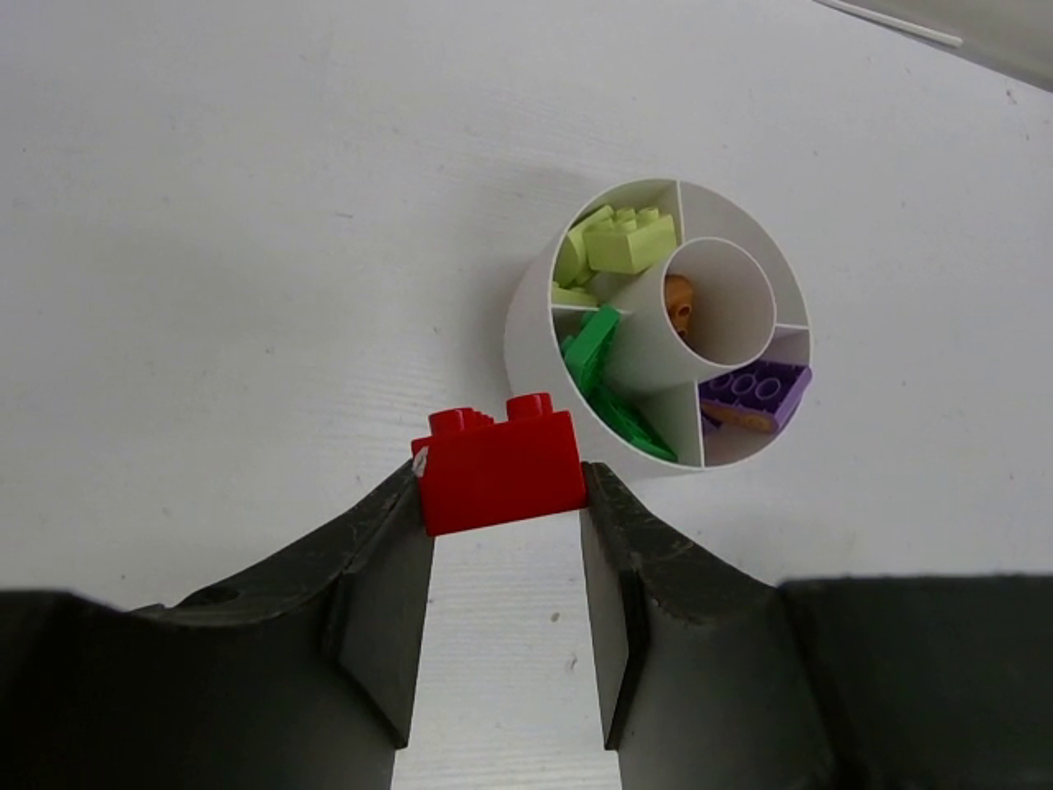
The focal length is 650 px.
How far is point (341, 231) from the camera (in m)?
0.36
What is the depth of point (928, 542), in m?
0.46
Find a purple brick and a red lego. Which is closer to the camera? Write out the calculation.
Purple brick: pixel (759, 395), depth ≈ 32.4 cm
Red lego: pixel (487, 473), depth ≈ 12.4 cm
Compare the depths: 12.4 < 32.4
Closer to the camera: red lego
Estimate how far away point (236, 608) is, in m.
0.07
